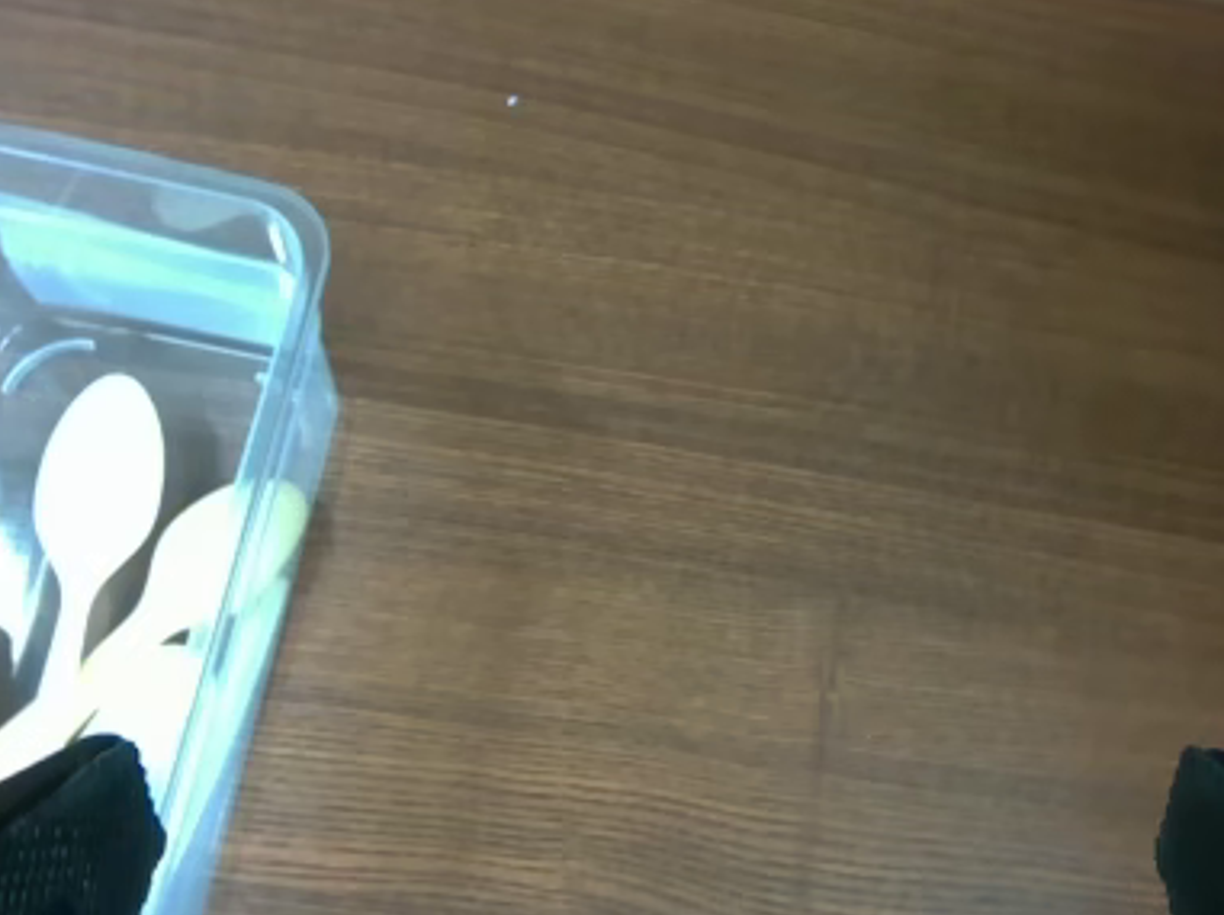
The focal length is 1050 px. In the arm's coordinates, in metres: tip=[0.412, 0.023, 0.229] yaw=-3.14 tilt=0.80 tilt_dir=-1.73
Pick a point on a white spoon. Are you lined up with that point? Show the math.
White spoon: at (104, 451)
Where the gripper would land if lowered straight down: (528, 801)
Error right in the image ≈ -0.135 m
Error up in the image ≈ 0.098 m
Image right, in the arm's axes = (cos(yaw), sin(yaw)) = (cos(-3.14), sin(-3.14)) = (-1.000, -0.002)
Image up, in the arm's axes = (-sin(yaw), cos(yaw)) = (0.002, -1.000)
Move = error right × image right + error up × image up = -0.135 × (-1.000, -0.002) + 0.098 × (0.002, -1.000) = (0.135, -0.098) m
New position = tip + move = (0.412, 0.023) + (0.135, -0.098) = (0.547, -0.075) m
Length of the move = √(0.135² + (-0.098)²) = 0.167 m
Lined up (within 0.02 m)? 0.167 ≥ 0.02, so no
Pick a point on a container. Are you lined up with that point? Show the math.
Container: at (17, 264)
Where the gripper would land if lowered straight down: (528, 801)
Error right in the image ≈ -0.165 m
Error up in the image ≈ 0.151 m
Image right, in the arm's axes = (cos(yaw), sin(yaw)) = (cos(-3.14), sin(-3.14)) = (-1.000, -0.002)
Image up, in the arm's axes = (-sin(yaw), cos(yaw)) = (0.002, -1.000)
Move = error right × image right + error up × image up = -0.165 × (-1.000, -0.002) + 0.151 × (0.002, -1.000) = (0.165, -0.151) m
New position = tip + move = (0.412, 0.023) + (0.165, -0.151) = (0.577, -0.128) m
Length of the move = √(0.165² + (-0.151)²) = 0.224 m
Lined up (within 0.02 m)? 0.224 ≥ 0.02, so no
